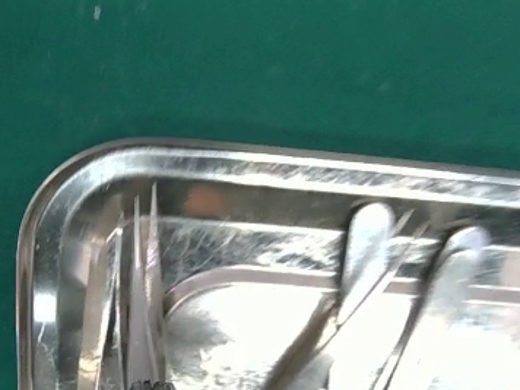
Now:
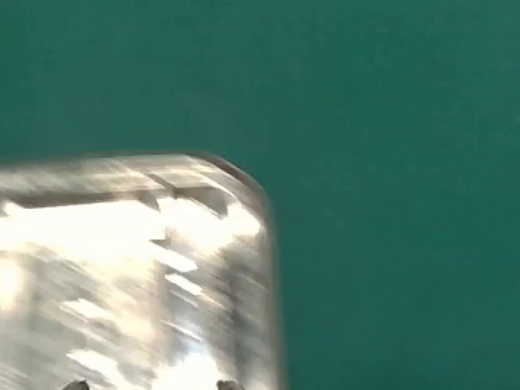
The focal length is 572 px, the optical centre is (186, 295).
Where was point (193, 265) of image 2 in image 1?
out of view
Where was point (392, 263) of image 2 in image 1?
out of view
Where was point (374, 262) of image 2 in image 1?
out of view
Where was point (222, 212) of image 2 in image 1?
out of view
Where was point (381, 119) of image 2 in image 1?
out of view
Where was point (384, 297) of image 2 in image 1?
out of view
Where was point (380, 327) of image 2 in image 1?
out of view
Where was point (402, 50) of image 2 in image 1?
out of view
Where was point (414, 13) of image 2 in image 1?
out of view
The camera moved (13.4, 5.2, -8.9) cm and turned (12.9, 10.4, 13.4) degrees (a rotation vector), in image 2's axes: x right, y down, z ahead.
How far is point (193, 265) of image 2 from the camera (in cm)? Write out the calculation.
Same point in image 1: out of view, so can't triangulate
Estimated depth: about 29.0 cm
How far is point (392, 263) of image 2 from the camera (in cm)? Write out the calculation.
Same point in image 1: out of view, so can't triangulate
Estimated depth: about 31.9 cm
